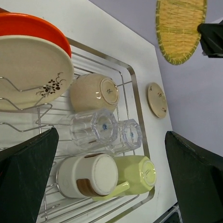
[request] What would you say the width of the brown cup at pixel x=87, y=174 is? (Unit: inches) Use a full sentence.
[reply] A grasp on the brown cup at pixel x=87, y=174 requires a jaw opening of about 2.5 in.
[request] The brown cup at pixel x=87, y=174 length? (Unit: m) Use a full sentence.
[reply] End to end, the brown cup at pixel x=87, y=174 spans about 0.109 m.
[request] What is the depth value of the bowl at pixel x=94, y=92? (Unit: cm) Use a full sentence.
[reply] The estimated depth of the bowl at pixel x=94, y=92 from the camera is 38.1 cm.
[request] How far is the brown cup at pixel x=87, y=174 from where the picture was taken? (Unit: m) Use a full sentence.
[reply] From the viewpoint of this photo, the brown cup at pixel x=87, y=174 is 0.291 m away.
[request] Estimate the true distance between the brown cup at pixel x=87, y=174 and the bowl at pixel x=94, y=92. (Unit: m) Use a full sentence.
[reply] A string stretched from the brown cup at pixel x=87, y=174 to the bowl at pixel x=94, y=92 would measure 0.162 m.
